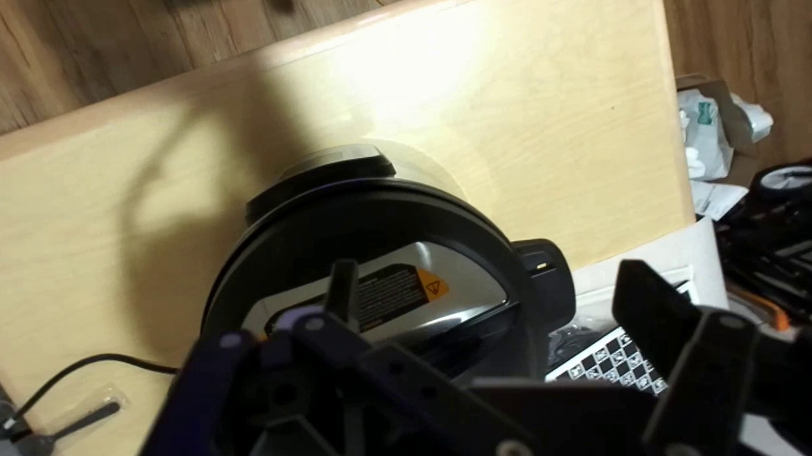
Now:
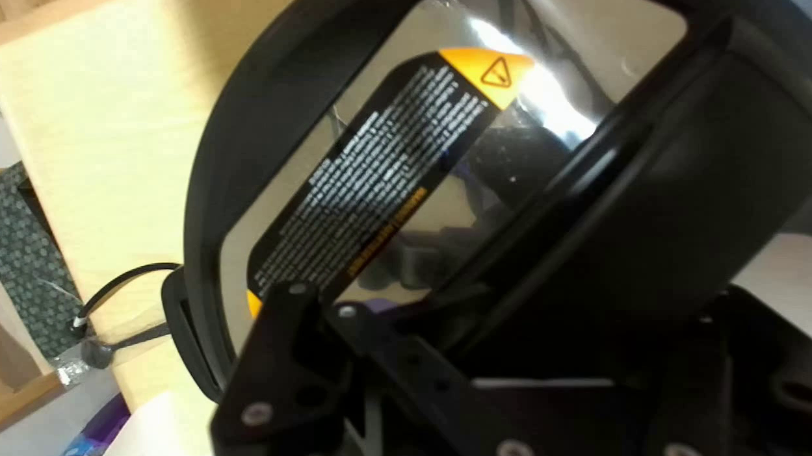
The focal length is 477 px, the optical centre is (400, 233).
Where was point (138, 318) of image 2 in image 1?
[77, 407]
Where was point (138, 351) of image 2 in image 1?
[78, 437]
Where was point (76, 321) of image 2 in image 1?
[8, 423]
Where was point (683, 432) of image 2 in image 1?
on the gripper
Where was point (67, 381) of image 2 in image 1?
out of view
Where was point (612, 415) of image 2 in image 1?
on the gripper
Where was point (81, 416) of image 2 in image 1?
out of view
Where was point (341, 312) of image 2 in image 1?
on the gripper
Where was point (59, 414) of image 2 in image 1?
out of view
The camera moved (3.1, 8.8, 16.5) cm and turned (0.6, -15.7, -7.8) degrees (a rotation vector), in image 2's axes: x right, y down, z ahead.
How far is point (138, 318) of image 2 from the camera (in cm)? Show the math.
Match in image 1: (77, 407)
Lens distortion: small
With the camera's turn undone = (77, 407) rotated by (-0.6, 15.7, 7.8) degrees = (223, 358)
Parallax in x = 223 - 138 = 85 px
Pixels from centre = 223 - 400 = -177 px
Depth = (focal length * move right - pixels from centre * move ahead) / parallax = (477 * 3.1 - (-177) * 16.5) / 85 = (1478.7 - (-2920.5)) / 85 = 4399.2 / 85 = 51.8 cm
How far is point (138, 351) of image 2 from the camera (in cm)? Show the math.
Match in image 1: (78, 437)
Lens distortion: small
With the camera's turn undone = (78, 437) rotated by (-0.6, 15.7, 7.8) degrees = (220, 384)
Parallax in x = 220 - 138 = 82 px
Pixels from centre = 220 - 400 = -180 px
Depth = (focal length * move right - pixels from centre * move ahead) / parallax = (477 * 3.1 - (-180) * 16.5) / 82 = (1478.7 - (-2970)) / 82 = 4448.7 / 82 = 54.3 cm
